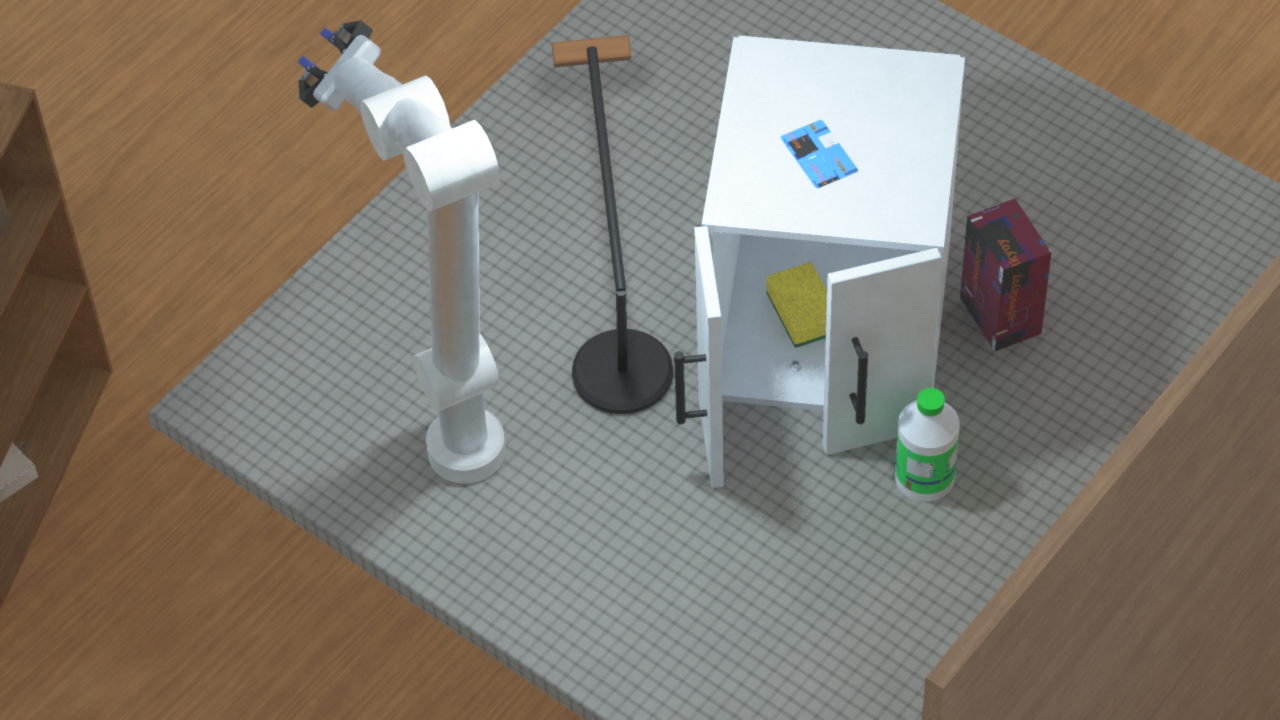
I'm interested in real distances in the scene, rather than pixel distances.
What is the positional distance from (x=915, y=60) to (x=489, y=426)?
64.6 centimetres

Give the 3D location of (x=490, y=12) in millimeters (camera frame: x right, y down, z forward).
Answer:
(-247, -575, 5201)

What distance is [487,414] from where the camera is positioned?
3.66m

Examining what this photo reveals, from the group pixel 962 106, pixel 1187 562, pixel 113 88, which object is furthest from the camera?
pixel 113 88

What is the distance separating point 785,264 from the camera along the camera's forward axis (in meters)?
3.80

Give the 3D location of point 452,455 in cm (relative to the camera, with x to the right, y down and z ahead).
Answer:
(-21.6, 11.0, 362.3)

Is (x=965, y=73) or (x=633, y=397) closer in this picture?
(x=633, y=397)

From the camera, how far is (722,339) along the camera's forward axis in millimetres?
3715

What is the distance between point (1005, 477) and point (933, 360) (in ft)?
0.58

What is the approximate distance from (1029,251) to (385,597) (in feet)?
4.30

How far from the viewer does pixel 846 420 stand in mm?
3601

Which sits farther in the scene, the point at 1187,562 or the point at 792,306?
the point at 792,306

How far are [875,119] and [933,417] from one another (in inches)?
13.36

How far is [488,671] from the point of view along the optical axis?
4.46 meters

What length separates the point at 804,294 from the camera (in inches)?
146.94

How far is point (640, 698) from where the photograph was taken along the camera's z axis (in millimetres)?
3466

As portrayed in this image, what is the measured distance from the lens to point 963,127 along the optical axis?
12.918 ft

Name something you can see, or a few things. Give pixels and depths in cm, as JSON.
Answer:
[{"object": "sponge", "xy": [799, 303], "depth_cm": 372.4}, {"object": "card", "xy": [819, 154], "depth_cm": 348.9}]
